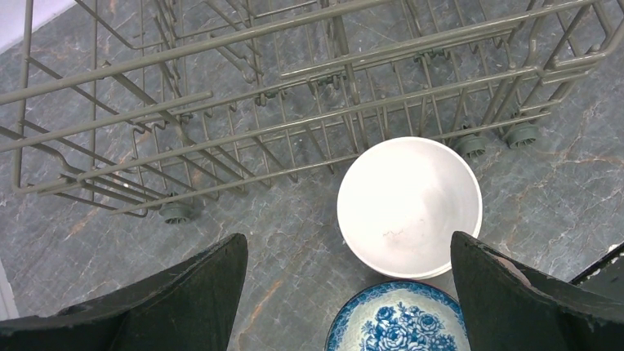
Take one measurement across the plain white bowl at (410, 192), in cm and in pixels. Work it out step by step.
Actual size ≈ 11.2 cm
Edge pixels: (363, 262), (454, 152)
Size in pixels = √((454 − 363)² + (262 − 152)²) = 143 px
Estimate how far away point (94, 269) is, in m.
0.419
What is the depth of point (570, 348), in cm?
6.8
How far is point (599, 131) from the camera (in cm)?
36.9
